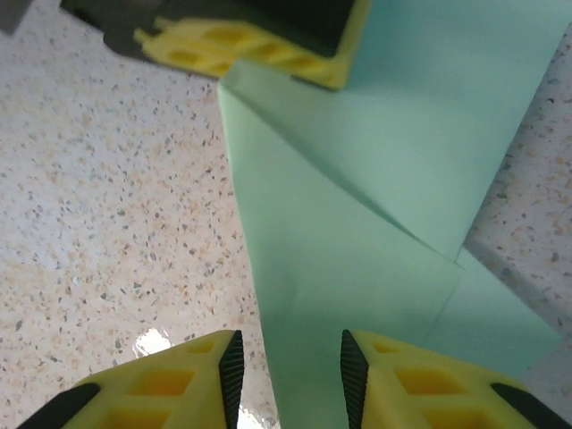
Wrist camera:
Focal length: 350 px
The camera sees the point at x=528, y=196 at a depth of 124mm.
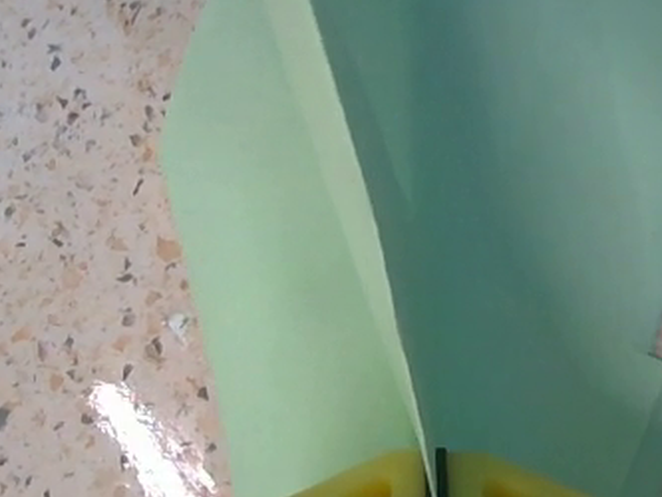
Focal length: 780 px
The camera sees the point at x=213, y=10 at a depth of 148mm.
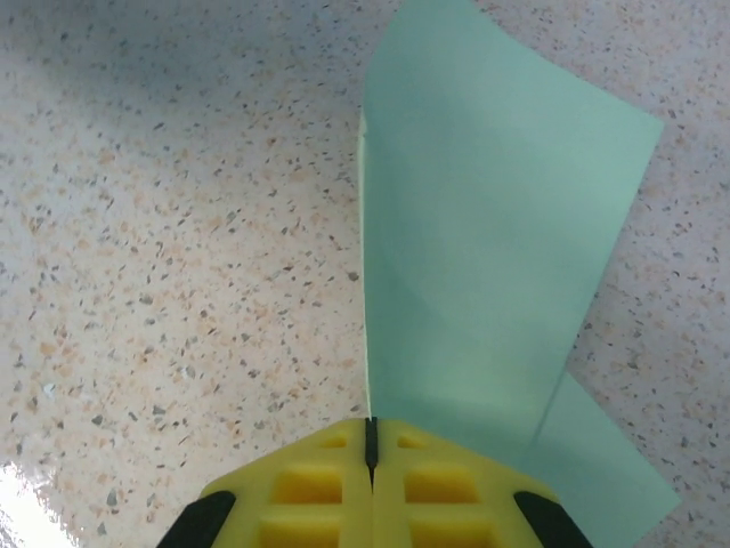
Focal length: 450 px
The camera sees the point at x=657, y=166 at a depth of 183mm.
